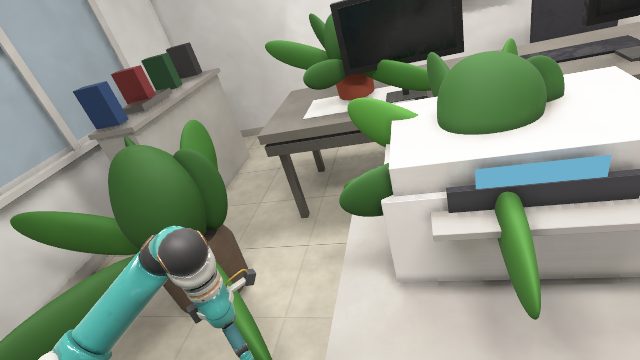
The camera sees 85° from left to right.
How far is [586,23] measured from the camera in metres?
1.889

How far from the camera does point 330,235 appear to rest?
255.9cm

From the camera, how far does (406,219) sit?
33.65 inches

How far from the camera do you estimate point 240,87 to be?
4.356m

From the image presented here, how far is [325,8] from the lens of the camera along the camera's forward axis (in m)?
3.673

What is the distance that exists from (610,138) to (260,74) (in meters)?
3.928

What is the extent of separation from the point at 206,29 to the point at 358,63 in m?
2.592

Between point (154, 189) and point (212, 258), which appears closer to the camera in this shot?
point (212, 258)

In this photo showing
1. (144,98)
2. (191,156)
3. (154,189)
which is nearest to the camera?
(154,189)

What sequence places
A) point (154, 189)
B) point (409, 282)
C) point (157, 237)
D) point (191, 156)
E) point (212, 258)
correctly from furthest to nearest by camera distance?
point (191, 156), point (154, 189), point (409, 282), point (157, 237), point (212, 258)

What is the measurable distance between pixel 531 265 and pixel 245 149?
369.6cm

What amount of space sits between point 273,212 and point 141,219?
1300mm

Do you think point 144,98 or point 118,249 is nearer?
point 118,249

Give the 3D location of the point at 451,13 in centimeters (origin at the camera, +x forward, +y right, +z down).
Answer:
(196.2, 73.4, -92.9)

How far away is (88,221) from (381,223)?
1767mm

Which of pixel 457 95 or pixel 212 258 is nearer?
pixel 212 258

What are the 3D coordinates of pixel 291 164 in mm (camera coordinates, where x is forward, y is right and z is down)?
(2592, -210, -114)

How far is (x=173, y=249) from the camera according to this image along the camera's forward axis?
1.678 ft

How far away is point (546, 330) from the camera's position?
2.526ft

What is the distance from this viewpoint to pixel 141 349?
211.7 cm

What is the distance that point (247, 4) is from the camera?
12.470 feet

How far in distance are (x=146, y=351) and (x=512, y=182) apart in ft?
7.295

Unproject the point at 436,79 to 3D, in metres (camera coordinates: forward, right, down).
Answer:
(1.085, 0.359, -0.310)
